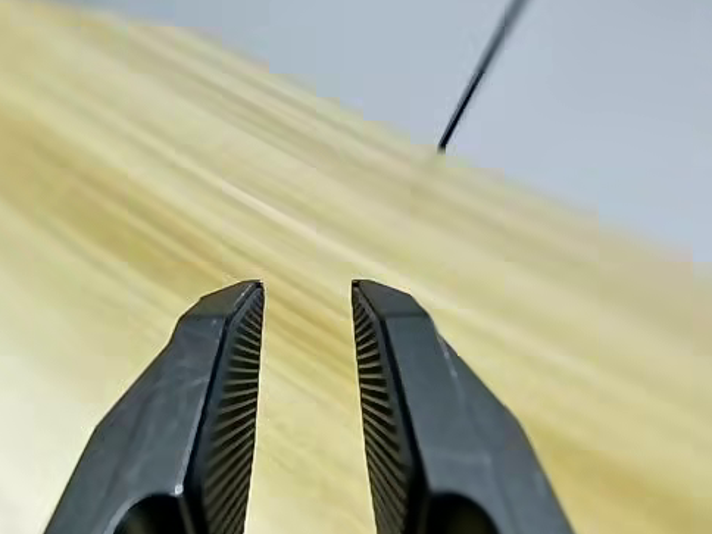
What's nearer the camera in this picture, the point at (150,199) or the point at (143,297)?

the point at (143,297)

Compared with the point at (112,343), is the point at (69,218) closer to the camera? Yes or no?

no

How far away from the viewer does the point at (368,265) sit in cm?

approximately 31.6 cm

is the point at (131,230) more distant from the lens than the point at (81,361)
Yes or no?

yes

